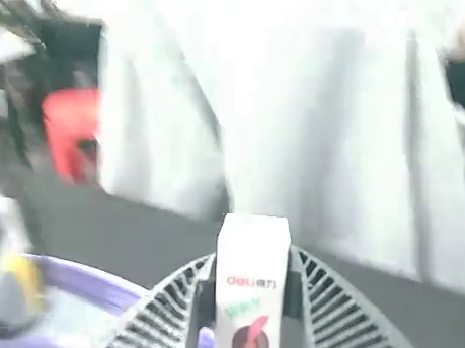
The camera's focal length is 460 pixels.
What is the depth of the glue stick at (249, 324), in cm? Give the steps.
Actual span ≈ 1.7 cm
Edges: (216, 321), (279, 327)
Span in the image = √((279 - 216)² + (327 - 321)²) = 63 px
Distance from the camera = focal length × actual span / span in the image = 460 × 1.7 / 63 = 12.4 cm
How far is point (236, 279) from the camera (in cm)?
11.9
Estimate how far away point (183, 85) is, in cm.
62.2
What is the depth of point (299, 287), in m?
0.120
